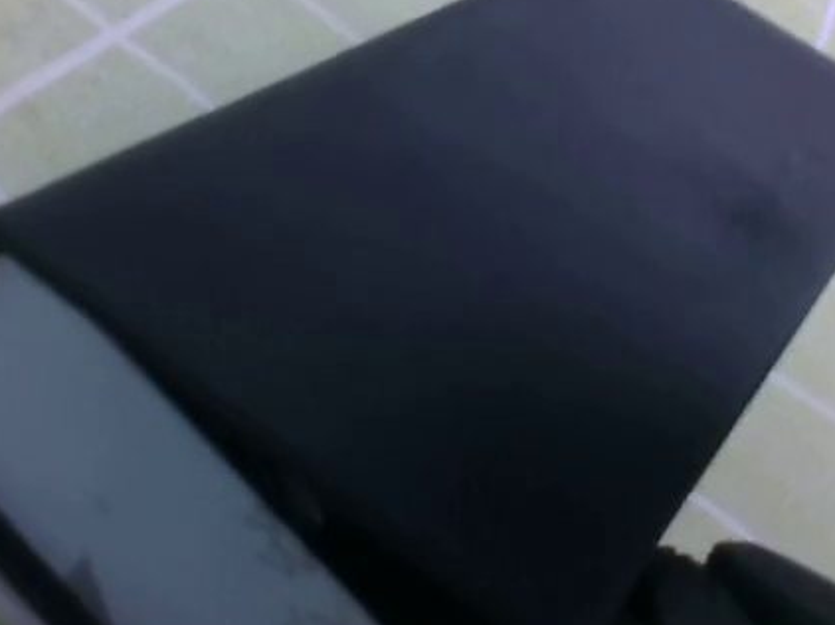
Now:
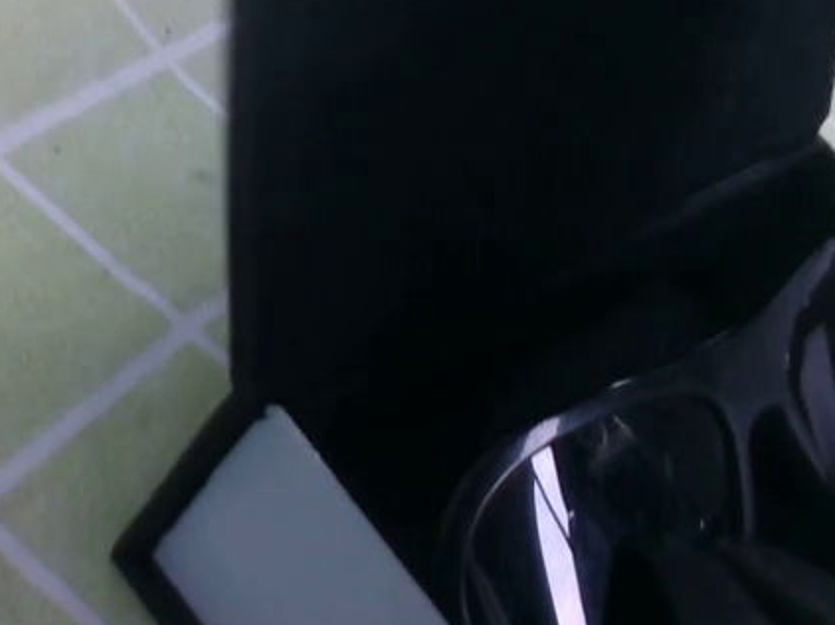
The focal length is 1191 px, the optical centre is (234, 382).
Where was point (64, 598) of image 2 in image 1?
out of view
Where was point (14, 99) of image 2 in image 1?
out of view
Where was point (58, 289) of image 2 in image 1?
out of view
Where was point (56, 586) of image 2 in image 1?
out of view
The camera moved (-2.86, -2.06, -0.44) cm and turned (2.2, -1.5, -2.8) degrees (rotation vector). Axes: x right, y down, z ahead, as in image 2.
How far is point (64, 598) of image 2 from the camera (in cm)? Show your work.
Same point in image 1: out of view, so can't triangulate
Depth by eye ≈ 13.6 cm
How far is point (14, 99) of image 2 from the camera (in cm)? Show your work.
Same point in image 1: out of view, so can't triangulate
Depth by eye ≈ 18.1 cm
